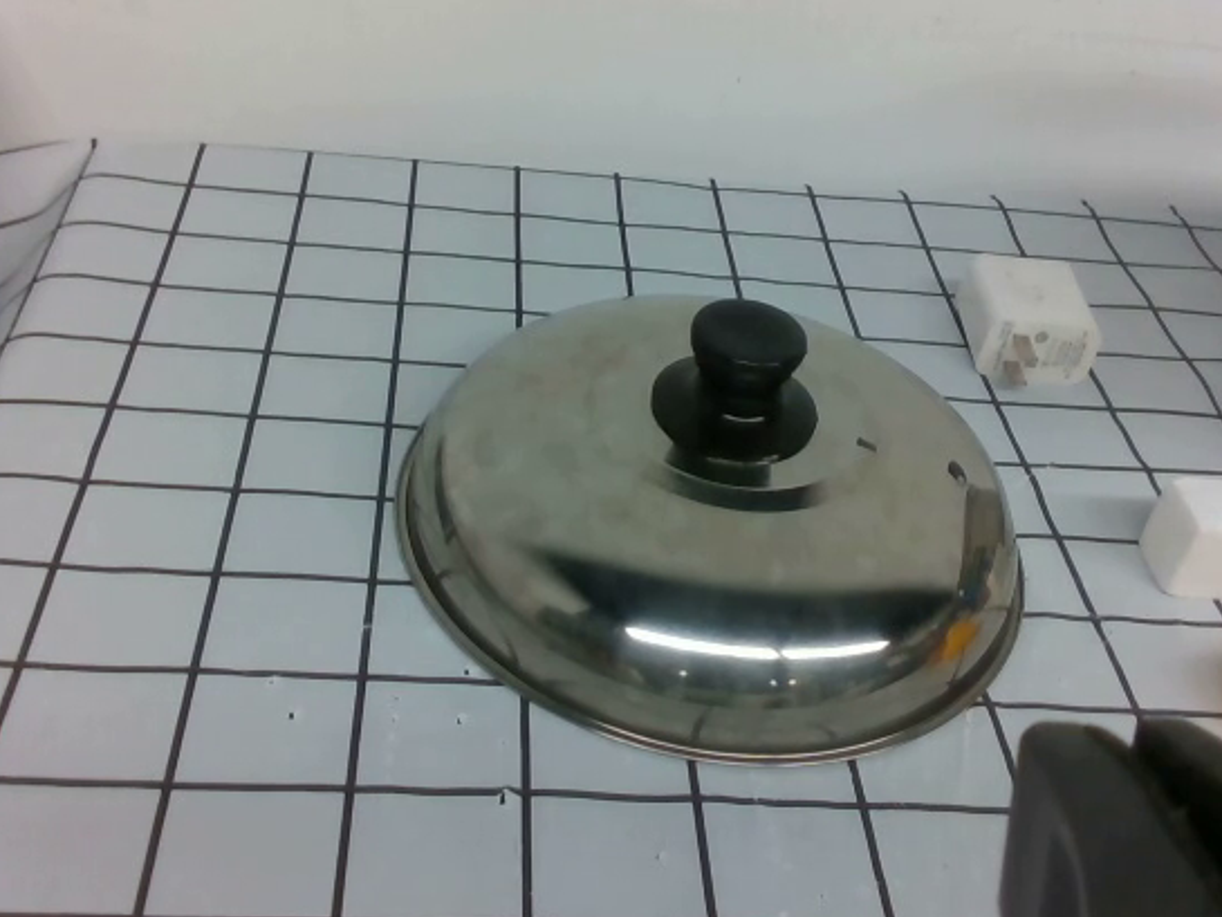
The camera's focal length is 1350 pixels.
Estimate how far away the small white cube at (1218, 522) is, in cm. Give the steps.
True size ≈ 4.4 cm
Opposite edges: (1213, 596), (1221, 478)
Size in pixels = √((1221 - 1213)² + (596 - 478)²) = 118 px
Distance = focal length × true size / size in pixels = 1350 × 4.4 / 118 = 50.3 cm
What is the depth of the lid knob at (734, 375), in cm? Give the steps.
True size ≈ 5.7 cm
Opposite edges: (734, 299), (734, 460)
Size in pixels = 460 - 299 = 161 px
Distance = focal length × true size / size in pixels = 1350 × 5.7 / 161 = 47.8 cm
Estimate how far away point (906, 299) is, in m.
0.64
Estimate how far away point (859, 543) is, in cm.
43.0
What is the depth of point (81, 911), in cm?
35.0
